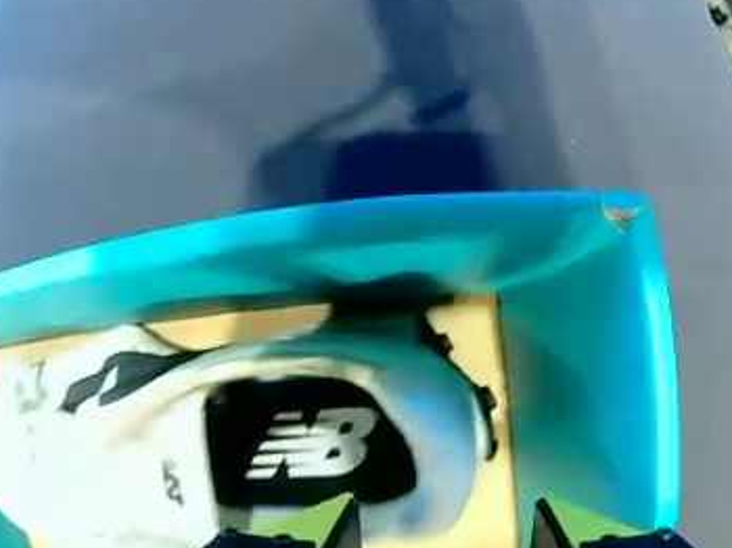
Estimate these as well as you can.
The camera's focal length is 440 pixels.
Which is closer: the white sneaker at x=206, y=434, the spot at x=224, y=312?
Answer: The white sneaker at x=206, y=434.
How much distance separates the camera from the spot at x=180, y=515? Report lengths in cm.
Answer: 12.0 cm.
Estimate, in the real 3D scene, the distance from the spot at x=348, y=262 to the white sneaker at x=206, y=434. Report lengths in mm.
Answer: 70 mm.
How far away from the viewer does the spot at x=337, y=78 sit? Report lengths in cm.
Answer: 24.9 cm.
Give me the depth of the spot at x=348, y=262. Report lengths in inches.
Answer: 5.0 in.
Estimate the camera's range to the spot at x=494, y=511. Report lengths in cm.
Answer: 20.9 cm.
